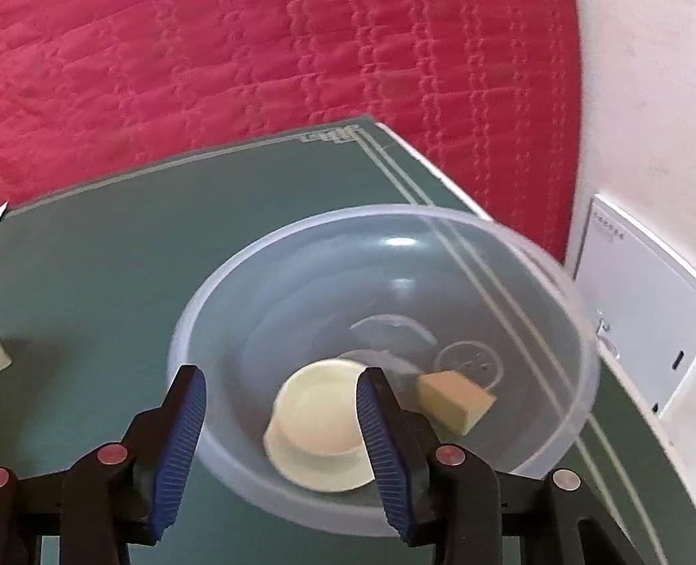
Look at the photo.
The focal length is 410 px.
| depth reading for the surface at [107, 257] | 352 millimetres |
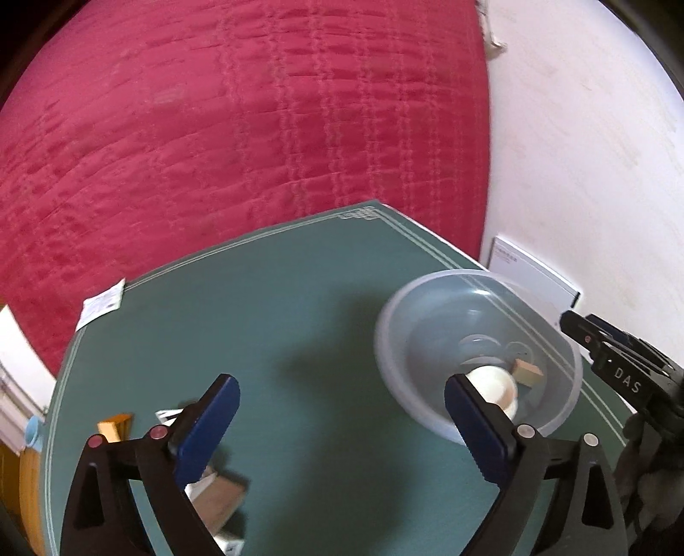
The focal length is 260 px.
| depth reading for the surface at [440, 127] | 593 millimetres |
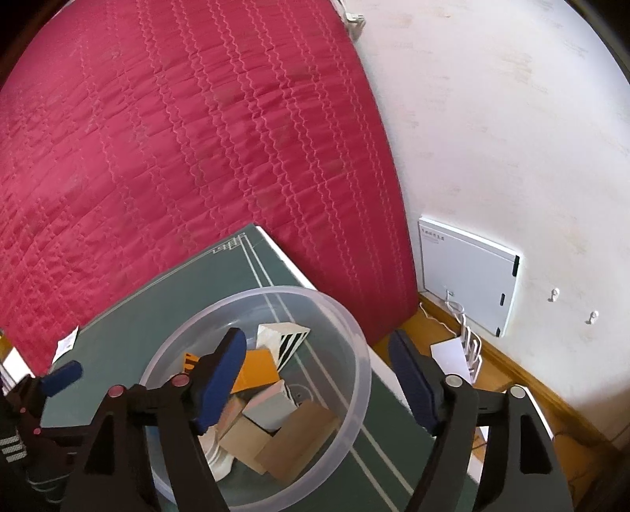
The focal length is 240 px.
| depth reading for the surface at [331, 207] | 697 millimetres |
